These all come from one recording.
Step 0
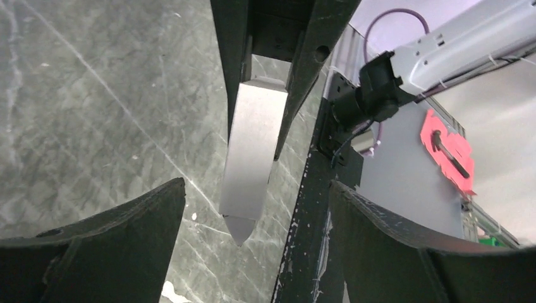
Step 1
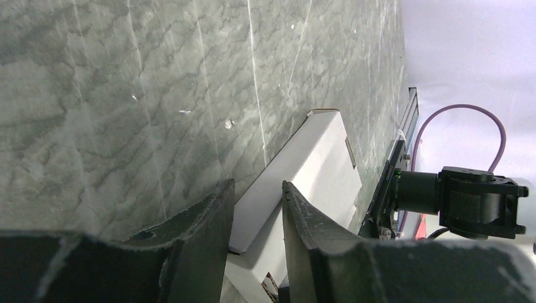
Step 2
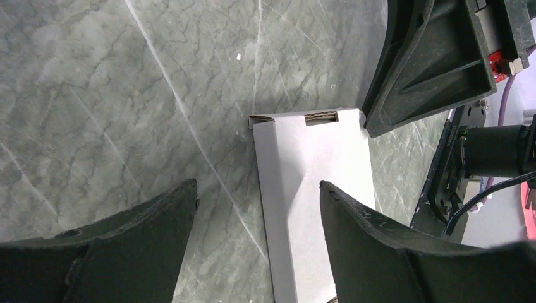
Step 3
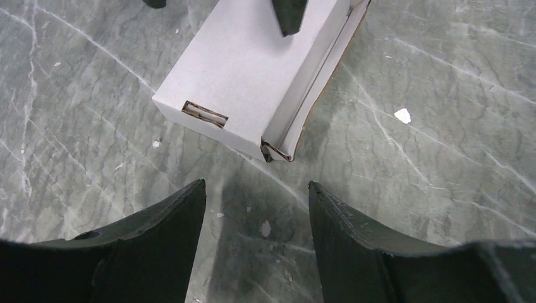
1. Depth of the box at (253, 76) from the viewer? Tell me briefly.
Depth: 0.159 m.
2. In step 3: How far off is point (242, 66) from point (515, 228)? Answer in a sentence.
The distance is about 0.167 m.
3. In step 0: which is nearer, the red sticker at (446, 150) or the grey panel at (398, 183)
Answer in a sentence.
The grey panel is the nearer one.
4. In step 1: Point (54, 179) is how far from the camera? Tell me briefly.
Approximately 0.089 m.
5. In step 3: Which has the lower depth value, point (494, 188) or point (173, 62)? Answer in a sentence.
Point (494, 188) is the nearer one.
